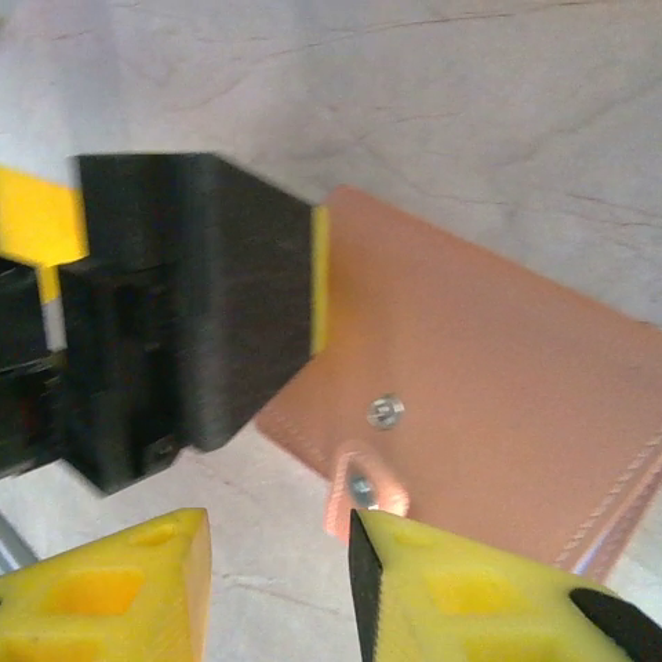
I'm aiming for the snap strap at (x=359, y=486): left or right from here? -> right
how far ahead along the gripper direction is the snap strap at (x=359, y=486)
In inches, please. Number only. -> 1.5
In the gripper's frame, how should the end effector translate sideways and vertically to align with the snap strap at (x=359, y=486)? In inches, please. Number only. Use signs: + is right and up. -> 0.8, -0.9
